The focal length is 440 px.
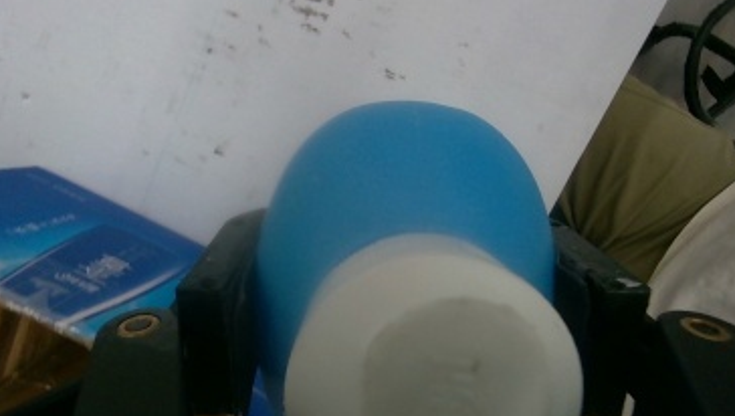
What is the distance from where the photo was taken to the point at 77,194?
319 mm

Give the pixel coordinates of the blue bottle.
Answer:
[404,200]

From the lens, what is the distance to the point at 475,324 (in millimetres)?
56

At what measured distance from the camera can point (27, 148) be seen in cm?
33.1

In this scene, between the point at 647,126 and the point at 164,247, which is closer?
the point at 164,247

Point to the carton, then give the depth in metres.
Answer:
[49, 249], 0.234 metres

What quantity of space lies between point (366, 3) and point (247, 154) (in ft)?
0.475

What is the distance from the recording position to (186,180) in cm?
33.9

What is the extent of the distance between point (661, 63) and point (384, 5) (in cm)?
82.8

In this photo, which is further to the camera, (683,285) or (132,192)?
(683,285)

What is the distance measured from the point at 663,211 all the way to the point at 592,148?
9.8 centimetres

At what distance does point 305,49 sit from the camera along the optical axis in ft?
1.072

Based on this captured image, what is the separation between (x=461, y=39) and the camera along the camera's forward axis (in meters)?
0.330

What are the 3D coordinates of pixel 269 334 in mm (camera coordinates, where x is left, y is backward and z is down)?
(18, -81, 24)

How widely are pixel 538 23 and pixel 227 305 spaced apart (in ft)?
1.102

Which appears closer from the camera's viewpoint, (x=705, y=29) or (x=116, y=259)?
(x=116, y=259)

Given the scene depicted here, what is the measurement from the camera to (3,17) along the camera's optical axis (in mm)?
315

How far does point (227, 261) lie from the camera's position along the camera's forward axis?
3.15 inches

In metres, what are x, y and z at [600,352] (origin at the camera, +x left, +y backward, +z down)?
(-0.040, -0.077, 0.025)
